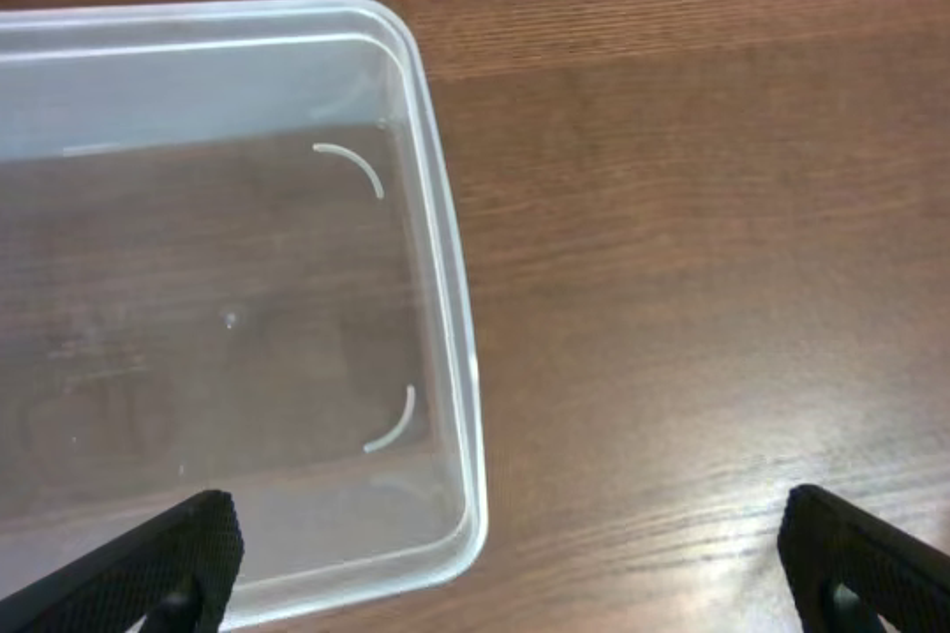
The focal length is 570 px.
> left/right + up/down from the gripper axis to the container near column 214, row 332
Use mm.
139 left, then 51 down
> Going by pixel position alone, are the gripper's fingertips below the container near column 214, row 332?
yes
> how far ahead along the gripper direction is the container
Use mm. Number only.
164
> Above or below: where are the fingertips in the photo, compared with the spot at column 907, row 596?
above
